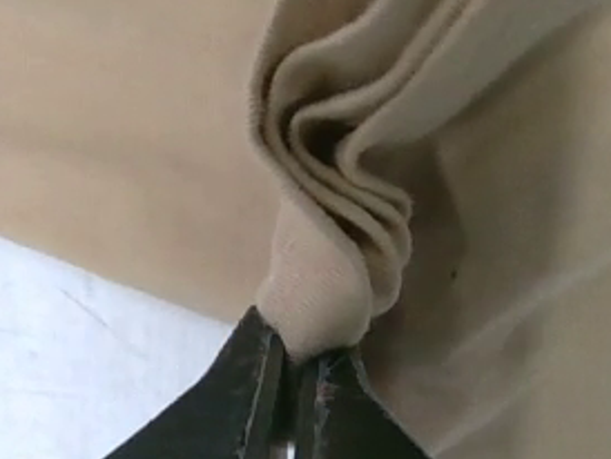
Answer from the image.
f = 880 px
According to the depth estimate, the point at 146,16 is 25.2 centimetres from the camera.
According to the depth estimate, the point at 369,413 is 9.7 centimetres from the camera.
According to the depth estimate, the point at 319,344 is 12.2 centimetres from the camera.
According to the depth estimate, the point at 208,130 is 24.6 centimetres from the camera.
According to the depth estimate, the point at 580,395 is 19.8 centimetres from the camera.
